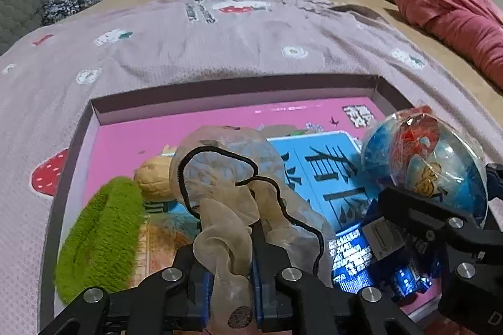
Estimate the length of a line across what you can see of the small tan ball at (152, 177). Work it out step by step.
Real size ≈ 2.8 cm
Endpoints: (151, 158), (155, 202)
Size in pixels = √((155 - 151)² + (202 - 158)²) = 44 px
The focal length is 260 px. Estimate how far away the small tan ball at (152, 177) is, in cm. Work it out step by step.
Distance = focal length × real size / size in pixels = 260 × 2.8 / 44 = 16.5 cm
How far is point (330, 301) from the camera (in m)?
0.07
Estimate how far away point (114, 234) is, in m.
0.11
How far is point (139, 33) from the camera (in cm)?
37.8
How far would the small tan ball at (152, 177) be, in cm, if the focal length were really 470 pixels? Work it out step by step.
Distance = focal length × real size / size in pixels = 470 × 2.8 / 44 = 29.9 cm
